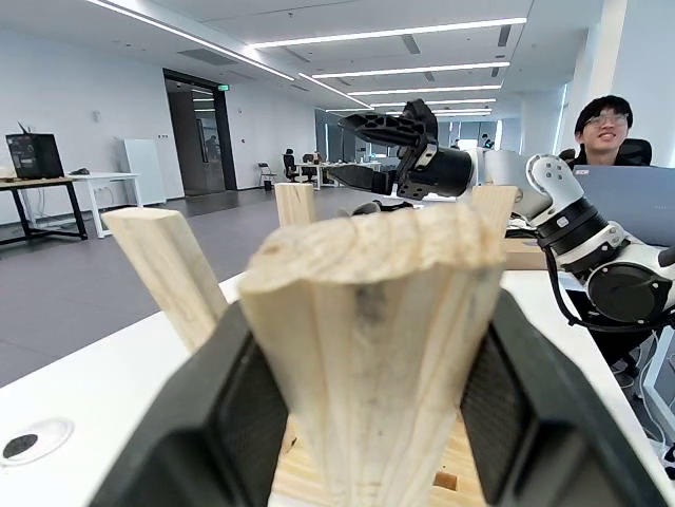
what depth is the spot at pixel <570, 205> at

~33.8 cm

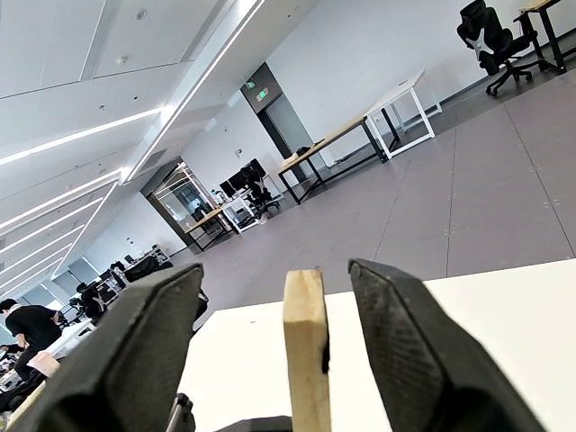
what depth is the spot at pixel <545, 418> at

~23.5 cm

